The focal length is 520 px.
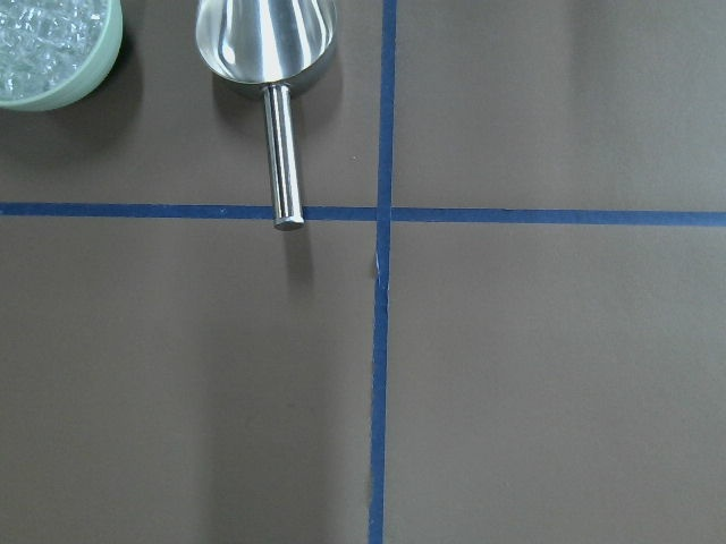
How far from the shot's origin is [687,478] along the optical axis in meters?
0.36

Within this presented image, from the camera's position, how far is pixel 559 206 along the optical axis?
0.38 m

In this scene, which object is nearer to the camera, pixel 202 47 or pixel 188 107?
pixel 202 47

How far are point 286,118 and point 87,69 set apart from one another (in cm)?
13.6

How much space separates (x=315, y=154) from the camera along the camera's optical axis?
386 mm

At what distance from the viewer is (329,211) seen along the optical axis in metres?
0.38

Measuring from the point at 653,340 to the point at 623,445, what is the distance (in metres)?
0.08

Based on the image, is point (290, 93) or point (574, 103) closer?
point (290, 93)

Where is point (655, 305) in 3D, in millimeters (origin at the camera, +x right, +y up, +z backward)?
(203, -25, -366)

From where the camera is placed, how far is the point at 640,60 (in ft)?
1.25

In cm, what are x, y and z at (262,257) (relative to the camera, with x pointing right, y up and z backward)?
(-7.4, 0.9, -38.2)

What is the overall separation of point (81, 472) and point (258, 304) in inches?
6.91

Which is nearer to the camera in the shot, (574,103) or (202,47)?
(202,47)

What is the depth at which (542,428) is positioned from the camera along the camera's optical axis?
14.32 inches

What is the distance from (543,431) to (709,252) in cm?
17.2

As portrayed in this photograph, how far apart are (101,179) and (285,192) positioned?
0.529 ft

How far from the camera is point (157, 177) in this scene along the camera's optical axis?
0.39 m

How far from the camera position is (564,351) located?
36.7cm

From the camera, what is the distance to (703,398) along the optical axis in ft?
1.18

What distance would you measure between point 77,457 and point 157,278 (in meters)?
0.14

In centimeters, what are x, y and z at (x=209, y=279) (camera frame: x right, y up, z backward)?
(-11.3, -0.7, -38.3)
